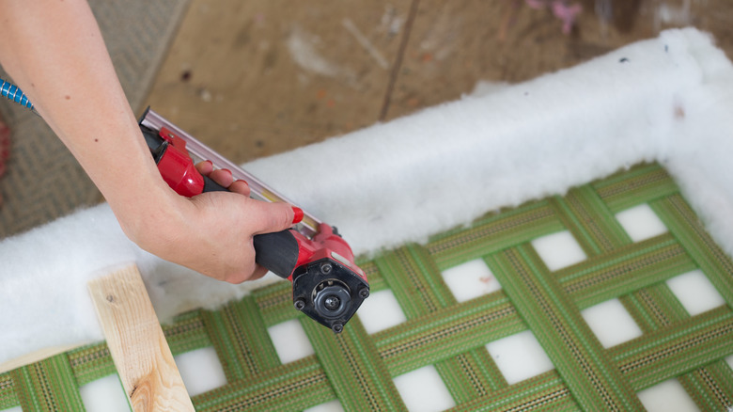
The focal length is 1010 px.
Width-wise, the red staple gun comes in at 4.3 cm.
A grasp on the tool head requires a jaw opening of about 5.3 cm.
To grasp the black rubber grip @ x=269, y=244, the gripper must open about 3.2 cm.
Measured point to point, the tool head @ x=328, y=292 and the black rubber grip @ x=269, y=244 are 5.5 cm apart.
